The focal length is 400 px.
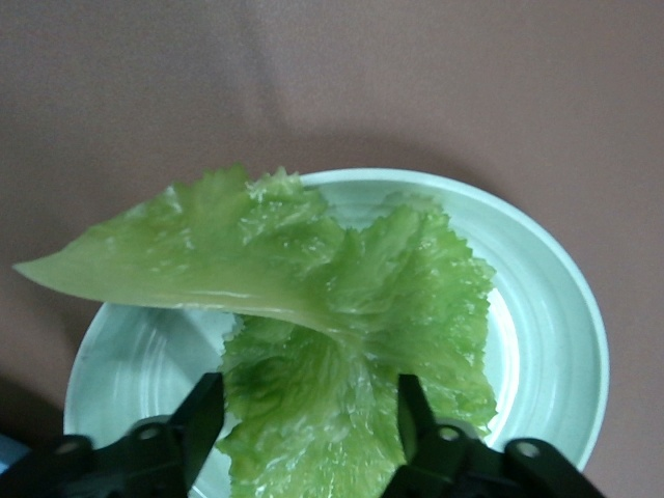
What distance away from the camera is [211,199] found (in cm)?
10.3

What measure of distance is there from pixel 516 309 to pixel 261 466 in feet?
0.366

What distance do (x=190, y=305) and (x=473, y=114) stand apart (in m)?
0.116

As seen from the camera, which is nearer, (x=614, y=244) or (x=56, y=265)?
(x=56, y=265)

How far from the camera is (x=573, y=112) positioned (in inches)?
5.91

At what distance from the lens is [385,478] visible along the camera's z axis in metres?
0.158

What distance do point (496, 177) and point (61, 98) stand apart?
152 millimetres

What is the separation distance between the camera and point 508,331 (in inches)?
6.34

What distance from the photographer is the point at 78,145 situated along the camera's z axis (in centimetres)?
13.0

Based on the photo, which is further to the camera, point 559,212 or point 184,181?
point 559,212

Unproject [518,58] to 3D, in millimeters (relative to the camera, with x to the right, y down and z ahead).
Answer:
(65, -69, 141)

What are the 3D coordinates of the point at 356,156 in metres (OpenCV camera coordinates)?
(0.008, -0.035, 0.144)

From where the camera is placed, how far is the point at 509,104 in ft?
0.478

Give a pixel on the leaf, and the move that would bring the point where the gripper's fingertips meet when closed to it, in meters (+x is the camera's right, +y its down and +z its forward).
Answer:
[342, 311], offset (0.013, -0.043, -0.034)

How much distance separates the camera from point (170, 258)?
9.9 cm

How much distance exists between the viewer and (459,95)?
142 millimetres

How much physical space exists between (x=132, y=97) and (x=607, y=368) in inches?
7.65
